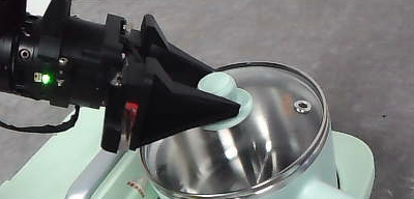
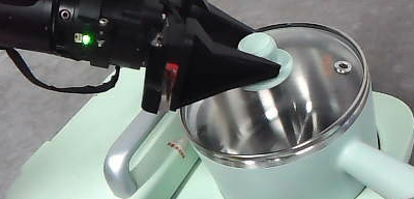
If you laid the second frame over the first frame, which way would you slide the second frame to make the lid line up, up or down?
Down.
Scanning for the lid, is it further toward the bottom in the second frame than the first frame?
No.
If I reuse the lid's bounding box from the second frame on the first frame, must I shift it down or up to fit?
Down.
